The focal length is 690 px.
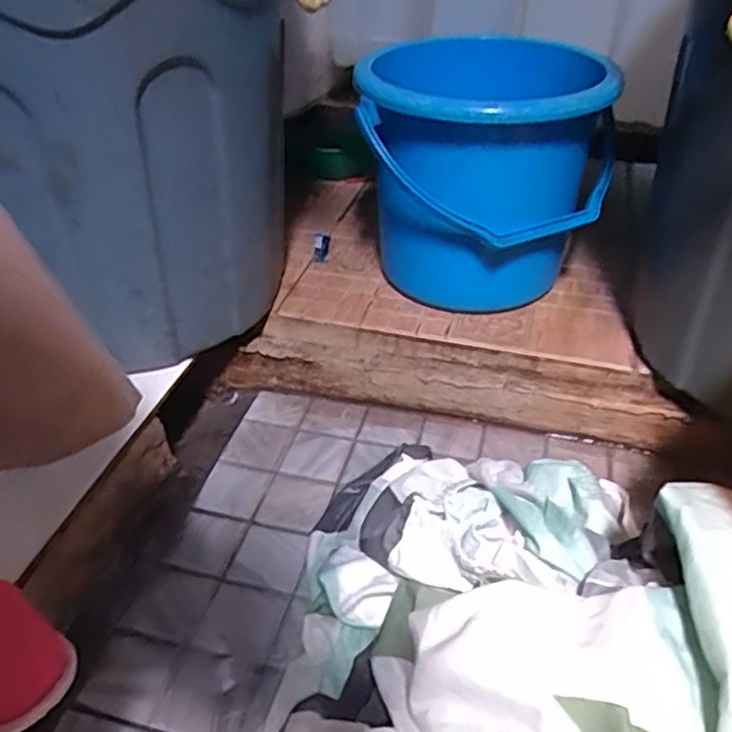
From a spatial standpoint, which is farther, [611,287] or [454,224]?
[611,287]

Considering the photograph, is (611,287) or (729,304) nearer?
(729,304)

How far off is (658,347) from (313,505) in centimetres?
39.1

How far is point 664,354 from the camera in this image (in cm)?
70.2

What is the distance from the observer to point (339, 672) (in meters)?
0.528

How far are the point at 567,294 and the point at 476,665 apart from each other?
0.523m

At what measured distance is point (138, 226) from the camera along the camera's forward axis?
0.612 metres

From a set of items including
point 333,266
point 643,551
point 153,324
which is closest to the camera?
point 643,551

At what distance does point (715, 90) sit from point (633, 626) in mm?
428

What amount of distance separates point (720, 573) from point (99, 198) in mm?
539

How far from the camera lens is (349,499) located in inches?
26.60

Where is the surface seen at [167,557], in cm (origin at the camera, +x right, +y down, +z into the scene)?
(-18.1, 17.5, 62.9)

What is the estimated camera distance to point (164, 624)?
22.87 inches

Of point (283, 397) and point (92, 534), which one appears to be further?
point (283, 397)

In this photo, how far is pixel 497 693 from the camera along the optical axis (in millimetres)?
389

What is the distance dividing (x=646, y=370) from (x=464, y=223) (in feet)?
0.789

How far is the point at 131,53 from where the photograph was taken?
1.689ft

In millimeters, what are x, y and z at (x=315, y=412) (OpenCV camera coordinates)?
(-58, 54, 795)

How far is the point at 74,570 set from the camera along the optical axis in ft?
1.953

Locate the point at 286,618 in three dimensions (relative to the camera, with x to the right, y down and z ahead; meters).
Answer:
(-0.067, 0.213, 0.580)

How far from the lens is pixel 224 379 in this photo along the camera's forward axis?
0.825 metres

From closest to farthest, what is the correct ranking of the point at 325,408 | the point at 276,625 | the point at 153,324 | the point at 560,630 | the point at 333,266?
the point at 560,630 → the point at 276,625 → the point at 153,324 → the point at 325,408 → the point at 333,266

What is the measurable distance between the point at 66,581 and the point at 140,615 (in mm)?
70
